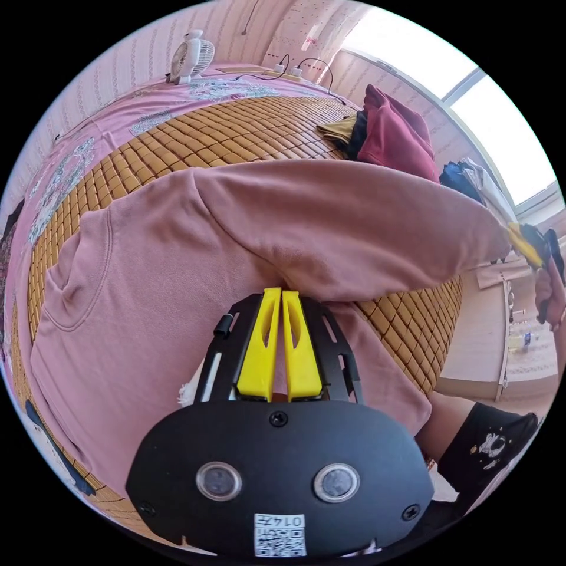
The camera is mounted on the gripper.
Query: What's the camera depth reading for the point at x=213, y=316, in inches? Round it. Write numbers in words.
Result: Six inches
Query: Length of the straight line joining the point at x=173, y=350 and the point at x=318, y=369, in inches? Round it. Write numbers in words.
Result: Six inches
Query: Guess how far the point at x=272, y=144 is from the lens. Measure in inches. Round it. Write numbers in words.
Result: Eleven inches
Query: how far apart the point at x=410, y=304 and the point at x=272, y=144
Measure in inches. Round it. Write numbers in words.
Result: Seventeen inches
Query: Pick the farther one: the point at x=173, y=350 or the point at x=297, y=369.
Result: The point at x=173, y=350
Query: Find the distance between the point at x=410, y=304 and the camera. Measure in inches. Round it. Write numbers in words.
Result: Eleven inches
